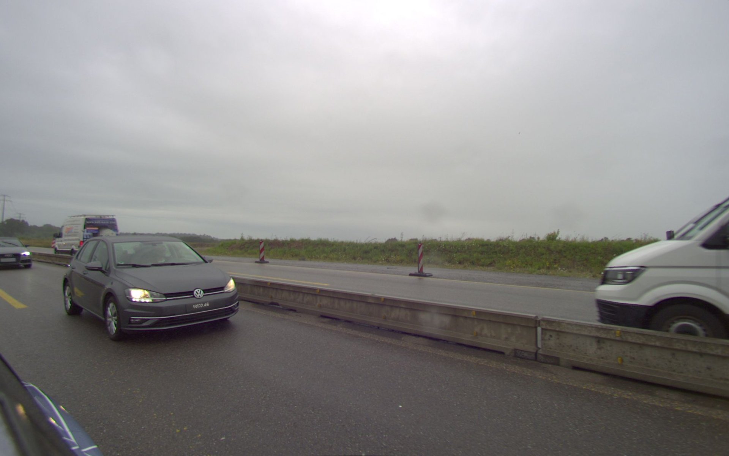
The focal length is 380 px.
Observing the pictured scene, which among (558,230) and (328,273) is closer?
(328,273)

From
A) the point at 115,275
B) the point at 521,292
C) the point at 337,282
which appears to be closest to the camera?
the point at 115,275

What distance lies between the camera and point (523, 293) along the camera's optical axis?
9760 millimetres

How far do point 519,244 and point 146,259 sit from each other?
18707 mm

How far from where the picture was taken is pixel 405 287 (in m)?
10.9

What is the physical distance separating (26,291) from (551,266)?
778 inches

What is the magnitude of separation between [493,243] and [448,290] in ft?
42.5

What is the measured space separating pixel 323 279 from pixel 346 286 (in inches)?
83.8

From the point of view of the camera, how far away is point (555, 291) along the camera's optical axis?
1004 centimetres

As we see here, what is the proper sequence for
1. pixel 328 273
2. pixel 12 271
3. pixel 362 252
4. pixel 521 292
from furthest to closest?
pixel 362 252 → pixel 12 271 → pixel 328 273 → pixel 521 292

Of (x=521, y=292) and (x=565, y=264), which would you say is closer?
(x=521, y=292)

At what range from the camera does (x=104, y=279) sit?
18.8 ft

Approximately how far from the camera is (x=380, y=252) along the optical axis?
2580cm

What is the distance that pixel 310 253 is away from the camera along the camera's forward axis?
29.9 m

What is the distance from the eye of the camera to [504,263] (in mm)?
19213

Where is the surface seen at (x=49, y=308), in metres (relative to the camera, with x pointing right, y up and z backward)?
(-6.32, -1.62, -7.73)

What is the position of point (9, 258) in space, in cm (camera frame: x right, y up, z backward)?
(-1583, -139, -1715)

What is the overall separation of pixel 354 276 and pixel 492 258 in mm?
9801

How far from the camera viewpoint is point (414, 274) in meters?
14.1

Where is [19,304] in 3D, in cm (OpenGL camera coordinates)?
(-747, -166, -834)

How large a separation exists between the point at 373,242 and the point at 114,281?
2773 centimetres

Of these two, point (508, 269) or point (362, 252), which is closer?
point (508, 269)

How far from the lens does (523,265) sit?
18.8m
